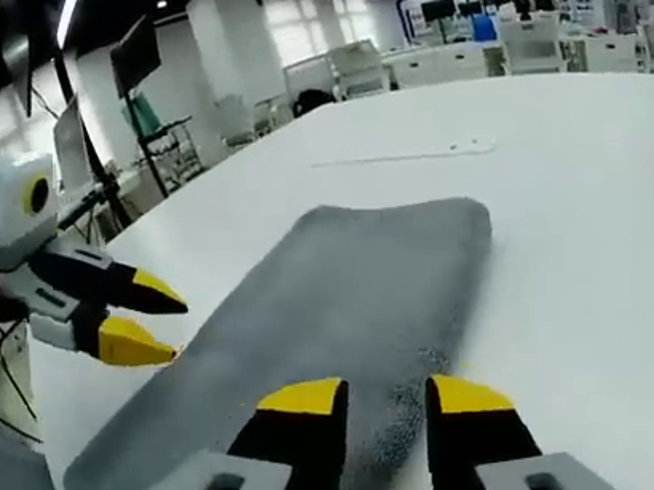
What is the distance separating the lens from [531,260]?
20.8cm

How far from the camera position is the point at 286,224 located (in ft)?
1.33

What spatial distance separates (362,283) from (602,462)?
0.591ft

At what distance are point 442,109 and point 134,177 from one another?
6.756 ft

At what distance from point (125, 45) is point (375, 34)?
5.39 m

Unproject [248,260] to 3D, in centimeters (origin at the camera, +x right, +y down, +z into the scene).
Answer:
(-8.6, 1.8, 36.0)

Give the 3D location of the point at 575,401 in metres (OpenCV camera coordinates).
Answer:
(0.117, 0.080, 0.118)

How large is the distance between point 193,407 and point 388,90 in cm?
295.4

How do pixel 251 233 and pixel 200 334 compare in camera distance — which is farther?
pixel 251 233

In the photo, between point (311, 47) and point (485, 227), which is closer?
point (485, 227)

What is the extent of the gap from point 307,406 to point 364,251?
0.558 ft

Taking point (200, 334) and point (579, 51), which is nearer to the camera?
point (200, 334)

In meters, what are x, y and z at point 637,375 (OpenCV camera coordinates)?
(0.153, 0.071, 0.107)

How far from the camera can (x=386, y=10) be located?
5496mm

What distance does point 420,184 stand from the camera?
0.37 metres

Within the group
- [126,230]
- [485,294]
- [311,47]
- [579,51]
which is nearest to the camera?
[485,294]

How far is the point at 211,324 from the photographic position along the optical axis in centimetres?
24.9

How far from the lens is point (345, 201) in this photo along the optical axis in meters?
0.40

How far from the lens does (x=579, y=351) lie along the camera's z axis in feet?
0.45

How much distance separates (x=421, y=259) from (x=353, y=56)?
3012mm

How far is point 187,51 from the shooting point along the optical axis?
429.7 centimetres

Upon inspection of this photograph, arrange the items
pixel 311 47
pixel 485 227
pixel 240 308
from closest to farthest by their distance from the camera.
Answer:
pixel 485 227 < pixel 240 308 < pixel 311 47

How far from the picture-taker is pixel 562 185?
26.5 cm
